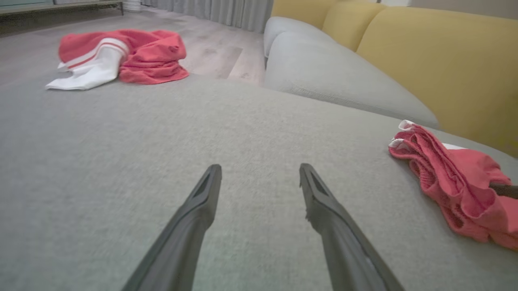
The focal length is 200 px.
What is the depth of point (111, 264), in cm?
12.0
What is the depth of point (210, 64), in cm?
154.2
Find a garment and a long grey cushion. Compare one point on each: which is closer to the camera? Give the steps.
Garment: pixel (139, 53), depth ≈ 29.8 cm
Long grey cushion: pixel (110, 148), depth ≈ 18.4 cm
Depths: 18.4 < 29.8
Answer: long grey cushion
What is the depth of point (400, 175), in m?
0.238
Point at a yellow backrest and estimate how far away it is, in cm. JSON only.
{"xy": [445, 51], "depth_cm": 72.4}
